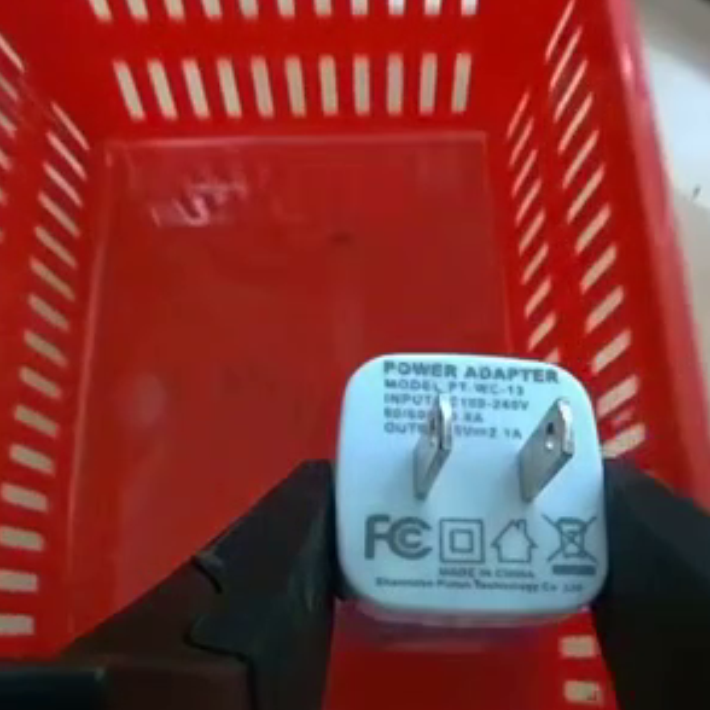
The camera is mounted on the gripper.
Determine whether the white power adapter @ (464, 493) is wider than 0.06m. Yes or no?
No
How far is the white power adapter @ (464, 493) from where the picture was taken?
About 9.3cm
